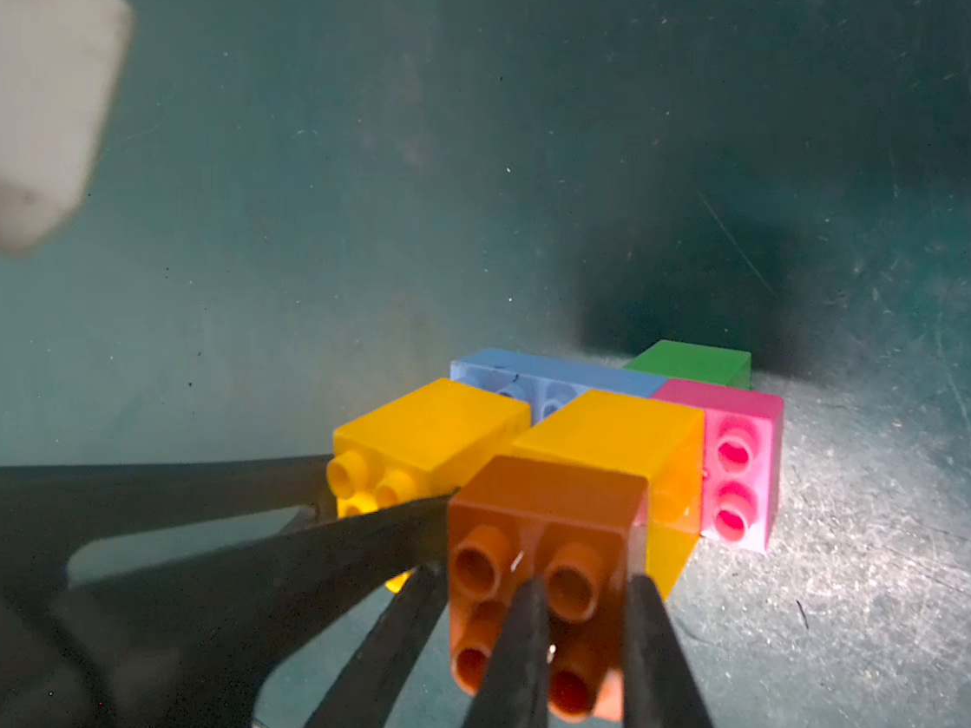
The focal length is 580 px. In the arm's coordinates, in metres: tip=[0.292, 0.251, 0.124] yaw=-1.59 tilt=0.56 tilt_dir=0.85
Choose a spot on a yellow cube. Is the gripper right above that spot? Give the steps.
Yellow cube: pixel (606, 432)
Where the gripper would land: (571, 618)
Gap right in the picture: about -0.004 m
Gap up in the picture: about 0.020 m
Picture right, in the arm's axes = (cos(yaw), sin(yaw)) = (cos(-1.59), sin(-1.59)) = (-0.019, -1.000)
Picture up, in the arm's axes = (-sin(yaw), cos(yaw)) = (1.000, -0.019)
Move = gap right * picture right + gap up * picture up = -0.004 * (-0.019, -1.000) + 0.020 * (1.000, -0.019) = (0.020, 0.004) m
New position = tip + move = (0.292, 0.251) + (0.020, 0.004) = (0.312, 0.255) m
Distance to move = sqrt(0.020^2 + 0.004^2) = 0.02040 m
Lined up (within 0.02 m)? 0.02040 >= 0.02, so no
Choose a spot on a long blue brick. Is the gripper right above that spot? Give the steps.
Long blue brick: pixel (543, 382)
Where the gripper would land: (571, 618)
Gap right in the picture: about -0.035 m
Gap up in the picture: about 0.019 m
Picture right, in the arm's axes = (cos(yaw), sin(yaw)) = (cos(-1.59), sin(-1.59)) = (-0.019, -1.000)
Picture up, in the arm's axes = (-sin(yaw), cos(yaw)) = (1.000, -0.019)
Move = gap right * picture right + gap up * picture up = -0.035 * (-0.019, -1.000) + 0.019 * (1.000, -0.019) = (0.020, 0.035) m
New position = tip + move = (0.292, 0.251) + (0.020, 0.035) = (0.312, 0.286) m
Distance to move = sqrt(0.020^2 + 0.035^2) = 0.040 m
Lined up (within 0.02 m)? 0.040 >= 0.02, so no
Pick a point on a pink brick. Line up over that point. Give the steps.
Pink brick: pixel (740, 414)
Where the gripper would land: (571, 618)
Gap right in the picture: about 0.018 m
Gap up in the picture: about 0.020 m
Picture right, in the arm's axes = (cos(yaw), sin(yaw)) = (cos(-1.59), sin(-1.59)) = (-0.019, -1.000)
Picture up, in the arm's axes = (-sin(yaw), cos(yaw)) = (1.000, -0.019)
Move = gap right * picture right + gap up * picture up = 0.018 * (-0.019, -1.000) + 0.020 * (1.000, -0.019) = (0.020, -0.018) m
New position = tip + move = (0.292, 0.251) + (0.020, -0.018) = (0.312, 0.233) m
Distance to move = sqrt(0.020^2 + (-0.018)^2) = 0.027 m
Already lined up (within 0.02 m)? 0.027 >= 0.02, so no
